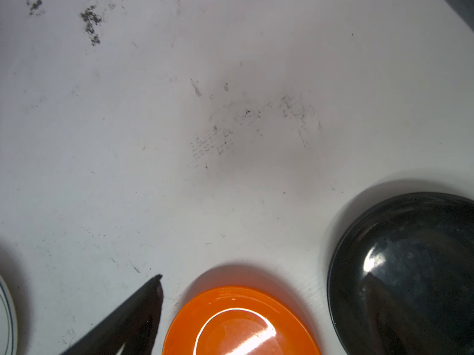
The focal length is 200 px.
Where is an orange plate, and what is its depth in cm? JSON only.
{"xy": [234, 320], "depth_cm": 19.3}
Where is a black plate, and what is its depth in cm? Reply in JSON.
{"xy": [439, 281], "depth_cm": 16.3}
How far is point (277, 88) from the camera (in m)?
0.20
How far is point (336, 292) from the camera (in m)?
0.17
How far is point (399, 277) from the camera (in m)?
0.17
